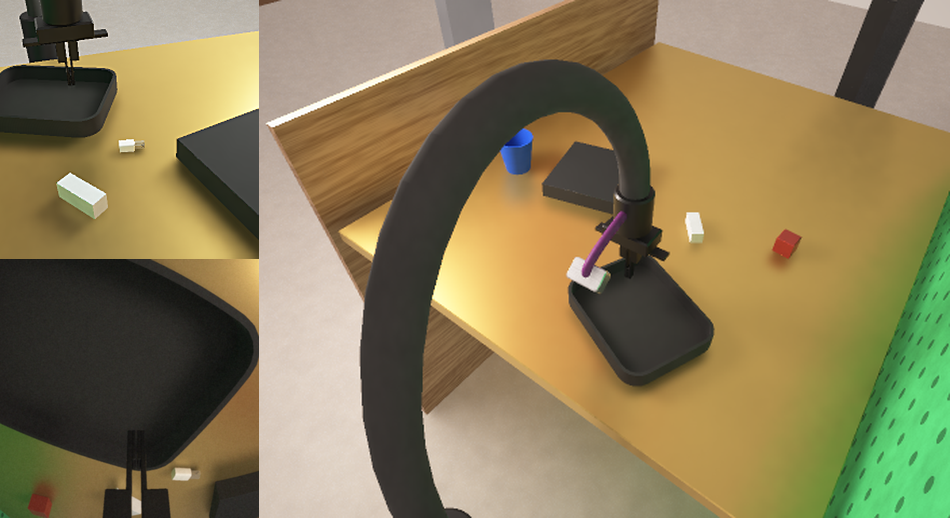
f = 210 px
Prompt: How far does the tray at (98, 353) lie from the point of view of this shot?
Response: approximately 16.0 cm

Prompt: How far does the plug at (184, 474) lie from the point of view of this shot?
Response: approximately 24.4 cm

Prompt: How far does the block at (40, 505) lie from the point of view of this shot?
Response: approximately 32.7 cm

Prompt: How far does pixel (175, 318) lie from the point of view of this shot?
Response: approximately 14.0 cm

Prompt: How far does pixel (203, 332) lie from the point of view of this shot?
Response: approximately 14.4 cm

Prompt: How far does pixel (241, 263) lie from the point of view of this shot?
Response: approximately 11.2 cm

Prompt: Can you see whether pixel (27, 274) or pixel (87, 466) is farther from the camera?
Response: pixel (87, 466)

